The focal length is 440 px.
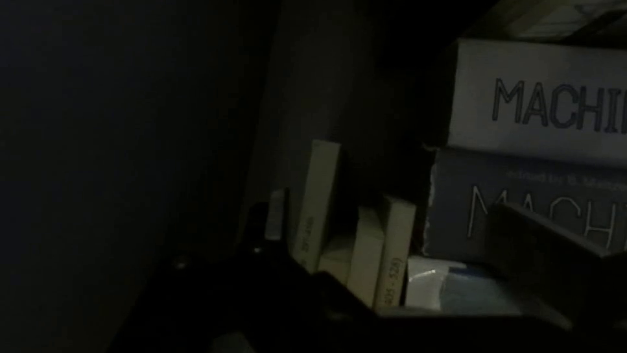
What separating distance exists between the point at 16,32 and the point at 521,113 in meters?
0.149

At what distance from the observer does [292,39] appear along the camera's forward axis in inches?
12.66

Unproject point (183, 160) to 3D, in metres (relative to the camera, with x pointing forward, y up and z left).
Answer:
(0.194, 0.007, 0.057)

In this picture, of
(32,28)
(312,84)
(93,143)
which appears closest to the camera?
(32,28)

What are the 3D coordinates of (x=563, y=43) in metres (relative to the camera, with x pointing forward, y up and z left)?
(0.160, 0.048, -0.090)

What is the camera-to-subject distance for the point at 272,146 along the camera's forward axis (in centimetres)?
32.3

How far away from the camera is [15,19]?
89 millimetres

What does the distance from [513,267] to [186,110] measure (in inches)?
5.37

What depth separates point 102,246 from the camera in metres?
0.141

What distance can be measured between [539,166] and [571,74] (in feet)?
0.111

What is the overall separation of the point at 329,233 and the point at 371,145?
0.156 m

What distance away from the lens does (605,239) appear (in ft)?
0.490

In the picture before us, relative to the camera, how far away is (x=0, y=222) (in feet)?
0.315

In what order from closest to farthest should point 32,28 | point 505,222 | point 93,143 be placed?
point 32,28
point 93,143
point 505,222

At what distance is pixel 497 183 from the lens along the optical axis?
152 mm

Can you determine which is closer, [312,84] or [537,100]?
[537,100]

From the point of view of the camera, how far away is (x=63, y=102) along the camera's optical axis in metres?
0.108

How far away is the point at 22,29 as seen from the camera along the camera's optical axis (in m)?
0.091

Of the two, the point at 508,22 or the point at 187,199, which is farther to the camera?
the point at 187,199

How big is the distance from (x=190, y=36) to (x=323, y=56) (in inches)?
6.25

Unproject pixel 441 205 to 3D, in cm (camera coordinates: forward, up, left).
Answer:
(15.4, -1.0, -4.4)

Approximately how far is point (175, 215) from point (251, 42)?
0.122 meters
